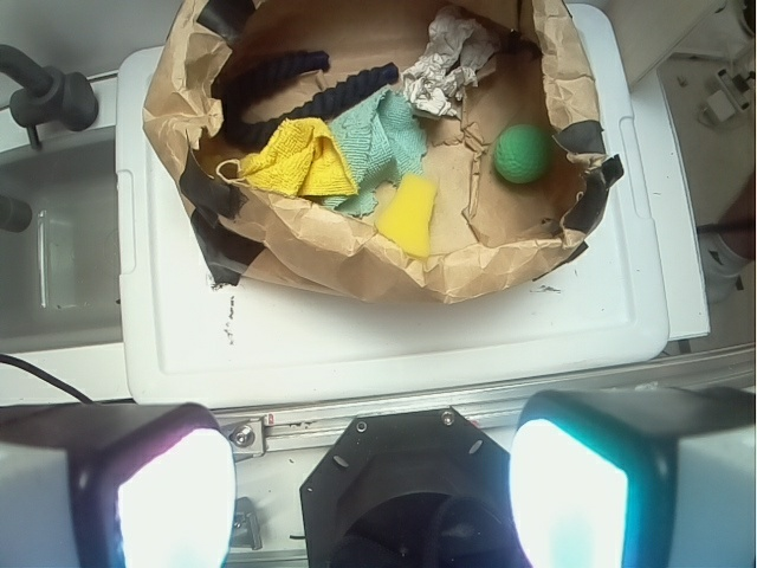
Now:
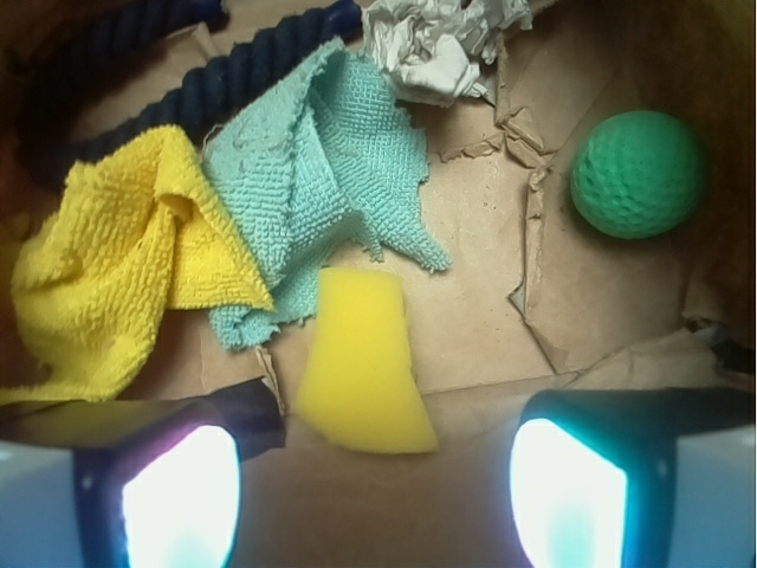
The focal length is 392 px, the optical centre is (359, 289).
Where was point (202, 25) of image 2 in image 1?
[320, 70]
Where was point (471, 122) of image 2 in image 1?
[448, 128]
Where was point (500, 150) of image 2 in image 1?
[462, 142]
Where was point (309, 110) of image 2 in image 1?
[377, 114]
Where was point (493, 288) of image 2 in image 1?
[455, 208]
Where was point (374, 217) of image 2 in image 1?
[401, 166]
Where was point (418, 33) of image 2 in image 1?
[425, 85]
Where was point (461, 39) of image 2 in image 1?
[444, 90]
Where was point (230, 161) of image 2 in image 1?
[340, 133]
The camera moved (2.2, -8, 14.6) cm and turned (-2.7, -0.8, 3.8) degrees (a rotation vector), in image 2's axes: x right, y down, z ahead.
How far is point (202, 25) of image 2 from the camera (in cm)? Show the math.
In image 1: (320, 70)
Lens distortion: too large to triangulate
Estimated depth ≈ 14.3 cm
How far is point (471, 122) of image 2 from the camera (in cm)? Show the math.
In image 1: (448, 128)
Lens distortion: small
With the camera's turn undone = (448, 128) rotated by (2.7, 0.8, -3.8) degrees = (444, 100)
Shift in x = 444 − 471 = -27 px
Pixels from centre = 444 − 359 = 85 px
Depth = (focal length × move right − pixels from centre × move ahead) / shift = (392 × 2.2 − 85 × 14.6) / (-27) = (862.4 − 1241) / (-27) = -378.6 / (-27) = 14.0 cm
